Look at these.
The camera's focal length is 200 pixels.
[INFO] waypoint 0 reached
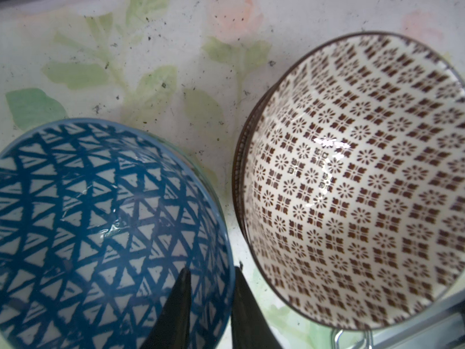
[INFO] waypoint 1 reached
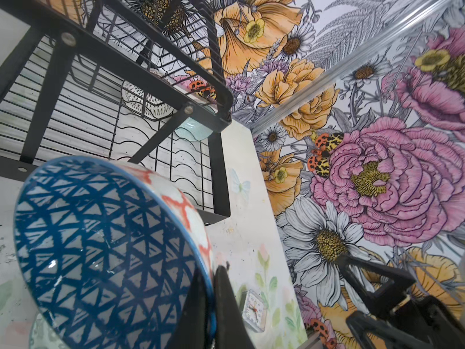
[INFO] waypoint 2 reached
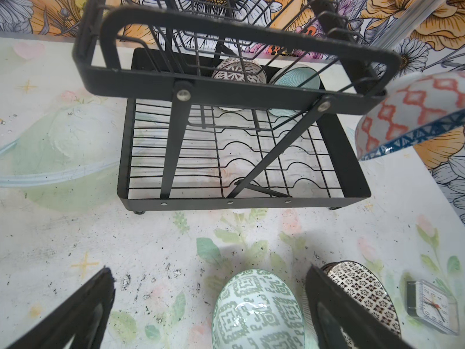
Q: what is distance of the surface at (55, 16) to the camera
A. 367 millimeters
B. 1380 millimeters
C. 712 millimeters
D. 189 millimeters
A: A
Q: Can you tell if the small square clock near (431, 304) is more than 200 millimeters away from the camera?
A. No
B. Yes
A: B
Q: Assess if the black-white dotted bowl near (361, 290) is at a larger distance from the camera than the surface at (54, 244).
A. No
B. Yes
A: B
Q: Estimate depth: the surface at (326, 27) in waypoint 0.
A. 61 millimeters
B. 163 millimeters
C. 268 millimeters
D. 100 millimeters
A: B
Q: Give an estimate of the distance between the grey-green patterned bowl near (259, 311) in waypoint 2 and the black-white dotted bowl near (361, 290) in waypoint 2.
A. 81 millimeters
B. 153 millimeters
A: B
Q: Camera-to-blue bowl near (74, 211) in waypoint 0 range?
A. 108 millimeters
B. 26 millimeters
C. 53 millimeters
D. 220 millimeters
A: A
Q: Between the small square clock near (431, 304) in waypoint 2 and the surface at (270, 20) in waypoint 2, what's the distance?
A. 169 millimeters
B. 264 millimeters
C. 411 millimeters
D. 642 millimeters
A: D
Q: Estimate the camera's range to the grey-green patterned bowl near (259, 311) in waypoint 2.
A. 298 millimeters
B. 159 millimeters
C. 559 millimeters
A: A
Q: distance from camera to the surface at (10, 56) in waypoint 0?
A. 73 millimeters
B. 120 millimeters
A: B
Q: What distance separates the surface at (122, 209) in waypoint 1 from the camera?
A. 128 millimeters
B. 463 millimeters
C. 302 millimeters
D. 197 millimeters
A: A
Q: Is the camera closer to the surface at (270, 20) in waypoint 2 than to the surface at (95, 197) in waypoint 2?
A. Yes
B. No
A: B
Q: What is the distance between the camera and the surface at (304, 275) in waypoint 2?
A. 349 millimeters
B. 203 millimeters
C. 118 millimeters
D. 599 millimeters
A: A
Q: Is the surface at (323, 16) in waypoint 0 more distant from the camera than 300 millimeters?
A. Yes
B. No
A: B
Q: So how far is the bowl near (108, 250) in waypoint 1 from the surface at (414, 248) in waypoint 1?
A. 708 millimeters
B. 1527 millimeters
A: A
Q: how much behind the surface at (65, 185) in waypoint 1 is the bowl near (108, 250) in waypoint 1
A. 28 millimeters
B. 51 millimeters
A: A
